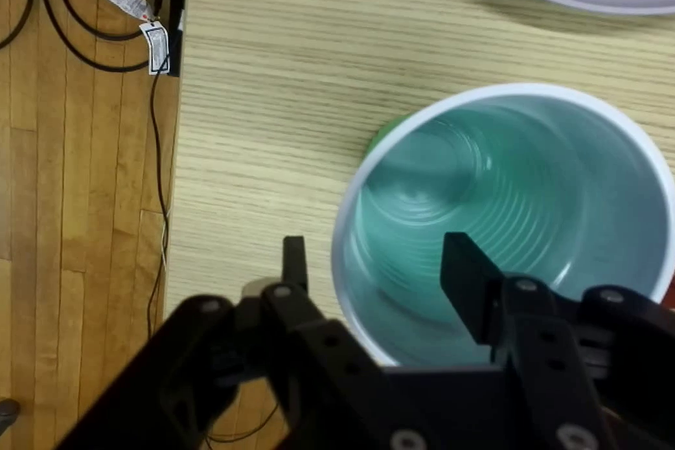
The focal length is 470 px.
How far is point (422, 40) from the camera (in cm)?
22.5
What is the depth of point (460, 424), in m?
0.080
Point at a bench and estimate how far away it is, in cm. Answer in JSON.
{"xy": [260, 100], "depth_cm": 23.8}
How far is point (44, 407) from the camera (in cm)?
121.9
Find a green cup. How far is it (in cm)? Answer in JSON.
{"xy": [531, 197], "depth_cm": 18.7}
